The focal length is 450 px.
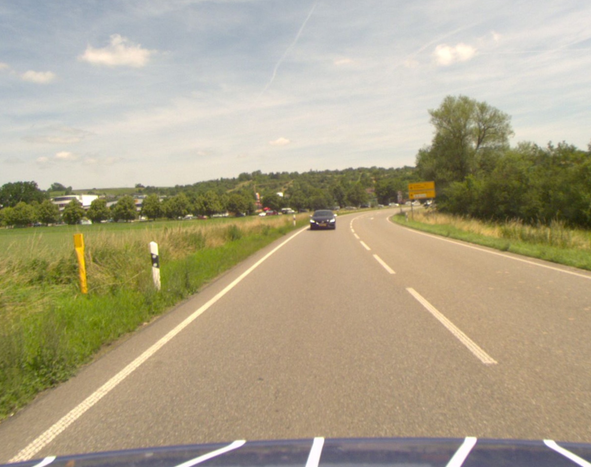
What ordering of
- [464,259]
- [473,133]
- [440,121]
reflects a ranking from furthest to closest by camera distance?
1. [440,121]
2. [473,133]
3. [464,259]

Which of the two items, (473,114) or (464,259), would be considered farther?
(473,114)

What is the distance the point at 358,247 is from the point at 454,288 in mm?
9246

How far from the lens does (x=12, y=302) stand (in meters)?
7.25

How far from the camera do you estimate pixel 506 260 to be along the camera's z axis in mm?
12337

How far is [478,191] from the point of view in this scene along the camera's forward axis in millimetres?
40071

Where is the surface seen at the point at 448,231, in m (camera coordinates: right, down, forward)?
(8.23, -0.11, 23.64)

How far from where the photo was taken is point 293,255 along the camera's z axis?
16020 millimetres

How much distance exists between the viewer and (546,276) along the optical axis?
31.2ft

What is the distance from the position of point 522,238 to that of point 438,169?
41.4 metres

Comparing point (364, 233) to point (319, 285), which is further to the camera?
point (364, 233)

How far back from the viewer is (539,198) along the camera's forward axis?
34.3 meters

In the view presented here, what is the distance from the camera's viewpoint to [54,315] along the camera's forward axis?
6765 mm

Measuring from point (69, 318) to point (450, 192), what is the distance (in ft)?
165

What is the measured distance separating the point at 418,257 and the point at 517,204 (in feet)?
94.4

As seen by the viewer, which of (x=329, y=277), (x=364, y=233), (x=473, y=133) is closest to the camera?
(x=329, y=277)

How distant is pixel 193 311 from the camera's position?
7.76 m

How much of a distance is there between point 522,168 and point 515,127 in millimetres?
23929

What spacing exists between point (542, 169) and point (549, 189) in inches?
117

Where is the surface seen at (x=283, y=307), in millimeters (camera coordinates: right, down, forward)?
(-185, 1251, 7694)

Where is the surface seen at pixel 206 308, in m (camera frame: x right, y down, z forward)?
(-1.52, 1.30, 7.95)

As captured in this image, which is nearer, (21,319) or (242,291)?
(21,319)

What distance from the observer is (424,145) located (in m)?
64.3
